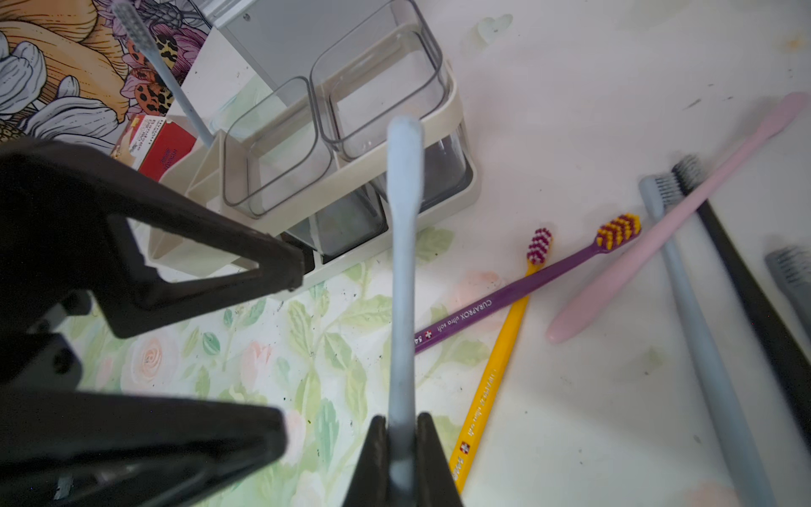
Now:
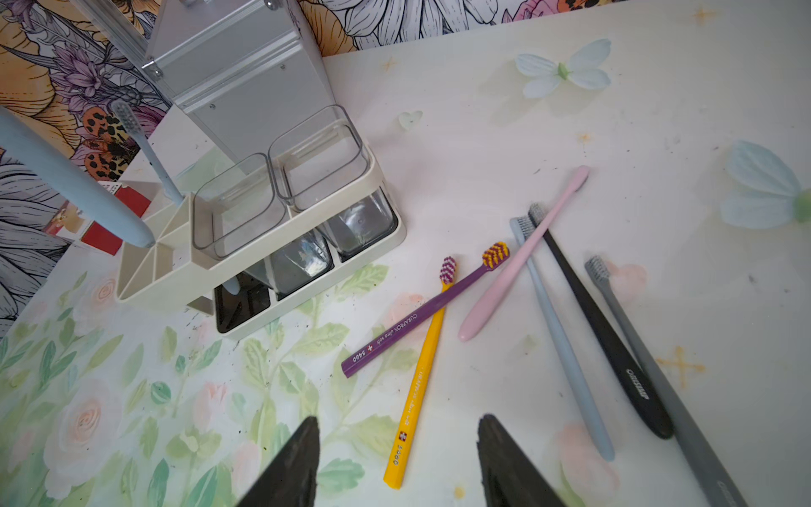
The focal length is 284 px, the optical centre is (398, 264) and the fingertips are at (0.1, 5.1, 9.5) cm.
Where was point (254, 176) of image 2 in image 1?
[295, 110]
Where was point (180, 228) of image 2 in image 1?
[210, 176]
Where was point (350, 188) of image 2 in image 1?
[419, 129]
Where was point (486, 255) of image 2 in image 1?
[604, 231]
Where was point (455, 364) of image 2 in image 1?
[538, 370]
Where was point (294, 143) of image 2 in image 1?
[344, 61]
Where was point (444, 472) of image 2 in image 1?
[514, 499]
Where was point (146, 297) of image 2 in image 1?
[180, 258]
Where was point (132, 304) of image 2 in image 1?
[167, 264]
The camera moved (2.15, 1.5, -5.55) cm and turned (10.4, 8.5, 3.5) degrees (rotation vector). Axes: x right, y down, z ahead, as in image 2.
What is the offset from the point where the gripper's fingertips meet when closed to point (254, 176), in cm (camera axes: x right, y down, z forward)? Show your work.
In image 1: (295, 110)
Lens distortion: small
With the camera's turn undone = (295, 110) rotated by (-10.4, -8.5, -3.5) degrees = (247, 171)
Parallax in x = 247 − 254 = -7 px, too small to triangulate
Depth by eye ≈ 26.1 cm
Right of the camera ≈ -13.2 cm
Down from the camera ≈ -7.5 cm
From the fingertips = (right, down, depth) − fingertips = (-13.2, -7.5, 26.1) − (0.1, 5.1, 9.5) = (-13.3, -12.6, 16.6) cm
Would closing now pinch that exact spot? no
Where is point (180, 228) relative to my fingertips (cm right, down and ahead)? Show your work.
In image 1: (210, 176)
Lens distortion: small
With the camera's turn undone = (210, 176) rotated by (-10.4, -8.5, -3.5) degrees = (147, 237)
Parallax in x = 147 − 180 = -33 px
Pixels from centre = 147 − 398 = -251 px
Depth = (focal length × move right − pixels from centre × move ahead) ÷ parallax = (284 × 2.15 − (-251) × (-5.55)) ÷ (-33) = (610.6 − 1393.05) ÷ (-33) = -782.45 ÷ (-33) = 23.7 cm
Right of the camera ≈ -18.2 cm
Down from the camera ≈ -2.8 cm
From the fingertips = (right, down, depth) − fingertips = (-18.2, -2.8, 23.7) − (0.1, 5.1, 9.5) = (-18.3, -7.9, 14.2) cm
Would closing now pinch that exact spot? no
